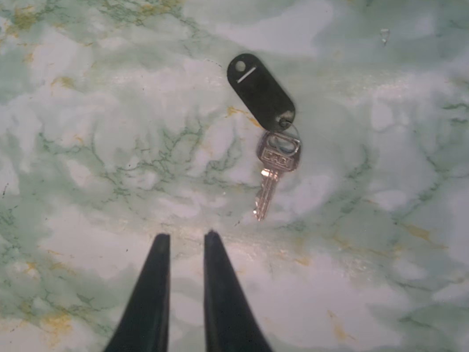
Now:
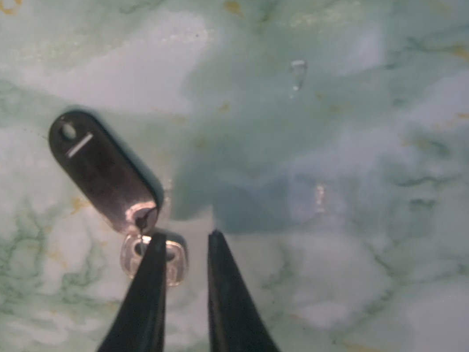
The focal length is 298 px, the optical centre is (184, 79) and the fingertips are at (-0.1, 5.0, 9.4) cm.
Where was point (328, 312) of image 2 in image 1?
[393, 198]
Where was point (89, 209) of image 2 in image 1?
[238, 114]
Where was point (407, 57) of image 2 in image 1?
[449, 30]
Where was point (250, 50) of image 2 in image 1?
[357, 21]
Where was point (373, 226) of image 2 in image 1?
[426, 135]
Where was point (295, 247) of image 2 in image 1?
[373, 148]
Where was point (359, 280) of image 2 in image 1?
[415, 174]
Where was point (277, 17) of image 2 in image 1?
[374, 4]
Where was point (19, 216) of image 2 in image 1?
[188, 117]
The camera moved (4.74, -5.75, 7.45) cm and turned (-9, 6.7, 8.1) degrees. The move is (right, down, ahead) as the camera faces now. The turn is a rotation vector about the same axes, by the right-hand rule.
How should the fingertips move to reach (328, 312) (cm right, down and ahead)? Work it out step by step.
Match in image 1: (393, 198)
Lens distortion: small
With the camera's turn undone = (393, 198) rotated by (9, -6.7, -8.1) degrees = (348, 116)
Disparity in y = 116 - 312 = -196 px
Pixels from centre = 116 - 79 = 37 px
Depth = (focal length * move down - pixels from centre * move ahead) / disparity = (298 * (-5.75) - 37 * 7.45) / (-196) = (-1713.5 - 275.65) / (-196) = -1989.15 / (-196) = 10.1 cm
Right of the camera ≈ 4.9 cm
Down from the camera ≈ 7.4 cm
Offset = (right, down, depth) - fingertips = (4.9, 7.4, 10.1) - (-0.1, 5.0, 9.4) = (5.0, 2.4, 0.7) cm
Between the fingers? no
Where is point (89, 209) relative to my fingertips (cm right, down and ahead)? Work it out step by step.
Match in image 1: (238, 114)
Lens distortion: small
With the camera's turn undone = (238, 114) rotated by (9, -6.7, -8.1) degrees = (204, 62)
Disparity in y = 62 - 209 = -147 px
Pixels from centre = 62 - 79 = -17 px
Depth = (focal length * move down - pixels from centre * move ahead) / disparity = (298 * (-5.75) - (-17) * 7.45) / (-147) = (-1713.5 - (-126.65)) / (-147) = -1586.85 / (-147) = 10.8 cm
Right of the camera ≈ -3.5 cm
Down from the camera ≈ 4.4 cm
Offset = (right, down, depth) - fingertips = (-3.5, 4.4, 10.8) - (-0.1, 5.0, 9.4) = (-3.4, -0.6, 1.4) cm
Between the fingers? maybe
